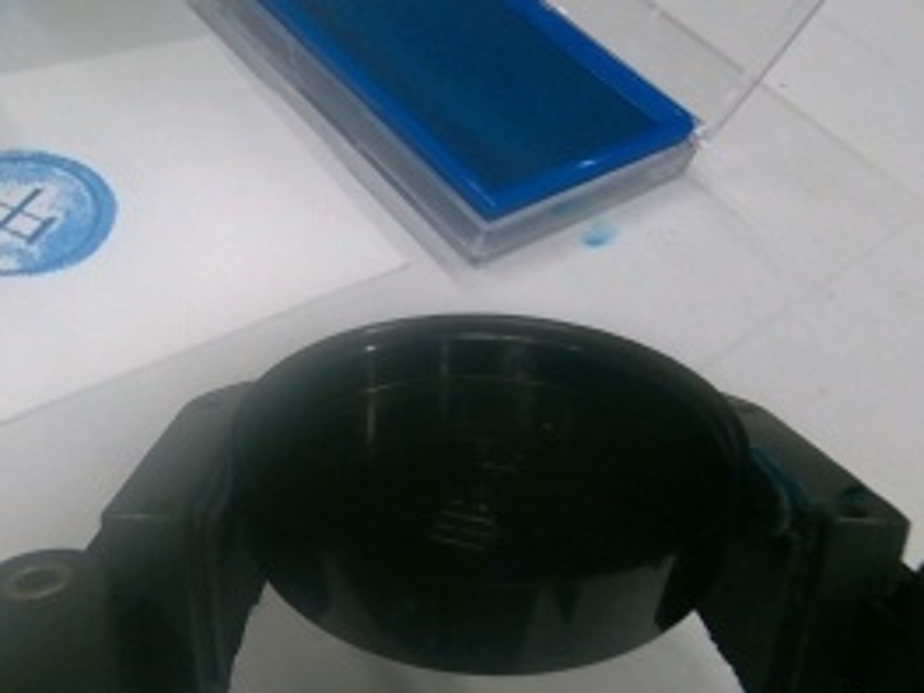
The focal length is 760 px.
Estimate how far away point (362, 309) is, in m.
0.178
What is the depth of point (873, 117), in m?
0.273
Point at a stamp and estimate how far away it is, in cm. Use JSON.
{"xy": [15, 218], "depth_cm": 17.4}
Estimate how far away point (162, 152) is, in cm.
19.5
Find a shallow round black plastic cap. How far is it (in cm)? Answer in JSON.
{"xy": [491, 460], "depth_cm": 8.6}
